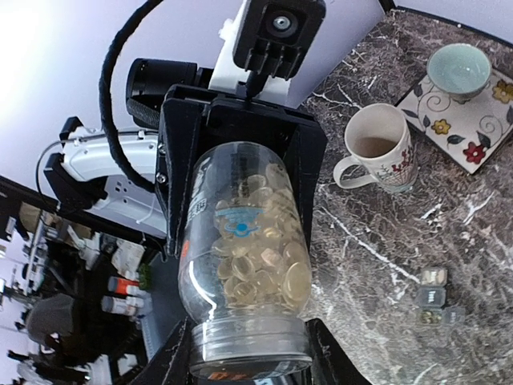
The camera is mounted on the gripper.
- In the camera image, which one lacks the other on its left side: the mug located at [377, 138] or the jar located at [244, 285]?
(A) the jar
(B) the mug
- A
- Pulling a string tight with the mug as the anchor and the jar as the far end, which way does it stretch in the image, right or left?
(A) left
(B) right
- A
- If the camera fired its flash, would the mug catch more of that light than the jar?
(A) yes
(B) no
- B
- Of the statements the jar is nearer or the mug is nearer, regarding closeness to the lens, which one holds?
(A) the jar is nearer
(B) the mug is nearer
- A
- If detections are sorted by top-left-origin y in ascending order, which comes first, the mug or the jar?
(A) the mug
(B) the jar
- A
